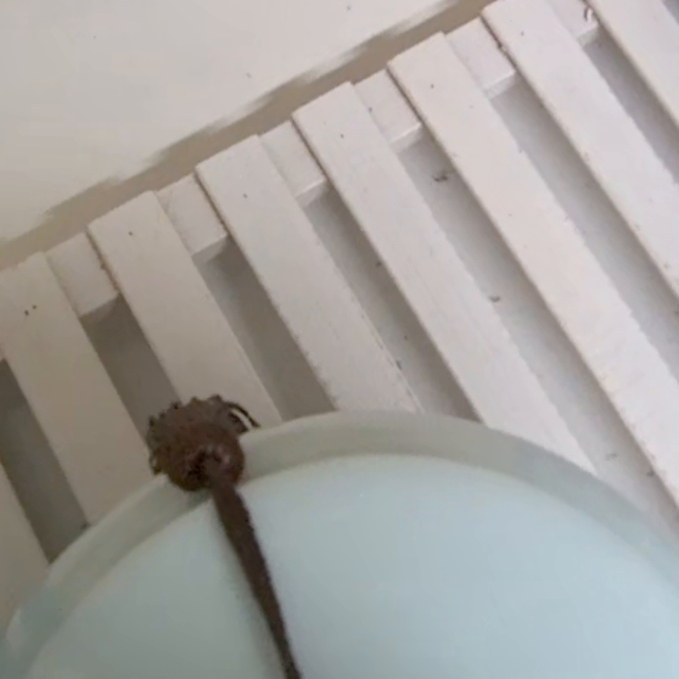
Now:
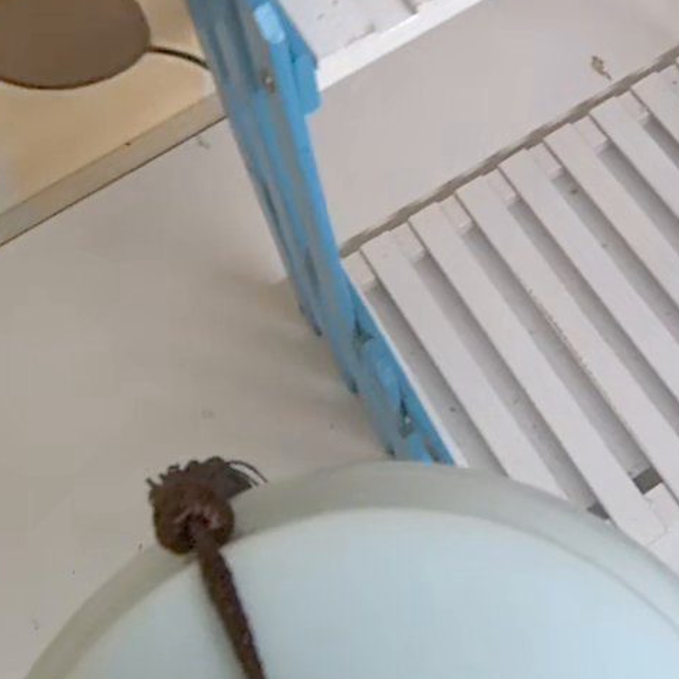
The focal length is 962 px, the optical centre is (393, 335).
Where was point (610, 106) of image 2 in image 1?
[523, 3]
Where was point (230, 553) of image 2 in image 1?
moved
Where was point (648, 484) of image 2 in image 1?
out of view
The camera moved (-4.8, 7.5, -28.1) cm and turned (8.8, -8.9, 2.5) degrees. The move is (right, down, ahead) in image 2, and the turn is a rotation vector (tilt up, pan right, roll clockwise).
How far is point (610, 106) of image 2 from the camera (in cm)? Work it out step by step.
Same point in image 1: (523, 3)
Lens distortion: small, but non-square pixels can throw off triangulation
Depth ≈ 56.2 cm
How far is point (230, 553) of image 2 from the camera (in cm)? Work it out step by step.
Same point in image 1: it moved, so can't triangulate
Depth ≈ 11.1 cm
